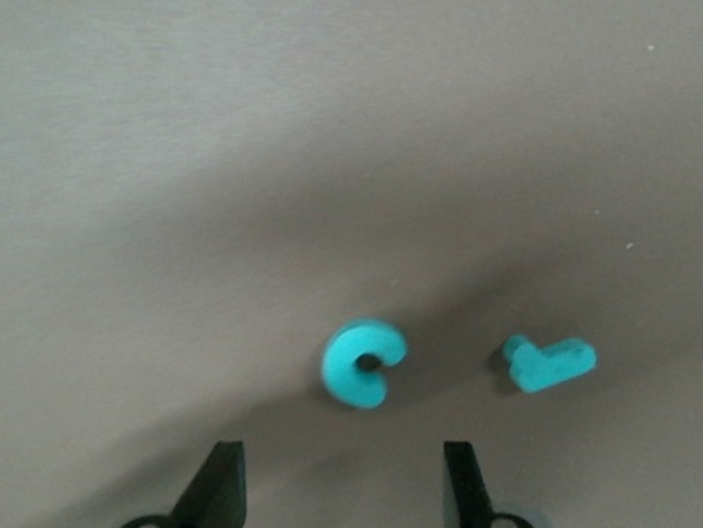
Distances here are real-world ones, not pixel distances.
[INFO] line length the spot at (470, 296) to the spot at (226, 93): 3.6 inches.
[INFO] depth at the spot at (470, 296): 7.3 inches.
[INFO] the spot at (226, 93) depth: 6.6 inches.
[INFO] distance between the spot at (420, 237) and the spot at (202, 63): 3.1 inches.
